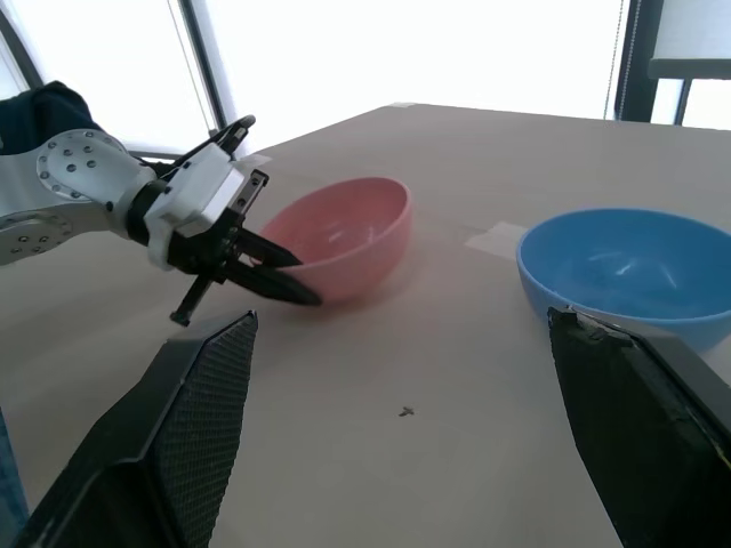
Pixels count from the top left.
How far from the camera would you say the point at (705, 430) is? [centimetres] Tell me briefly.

Looking through the camera, the point at (705, 430) is about 5.9 cm away.

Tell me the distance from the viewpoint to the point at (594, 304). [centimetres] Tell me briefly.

Looking through the camera, the point at (594, 304) is about 30.0 cm away.

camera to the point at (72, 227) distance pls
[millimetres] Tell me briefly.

The point at (72, 227) lies at roughly 315 mm from the camera.

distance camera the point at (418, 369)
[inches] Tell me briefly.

Along the camera's viewing axis, the point at (418, 369) is 11.2 in out.

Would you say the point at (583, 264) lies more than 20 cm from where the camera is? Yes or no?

Yes.

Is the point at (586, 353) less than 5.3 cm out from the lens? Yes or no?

No.

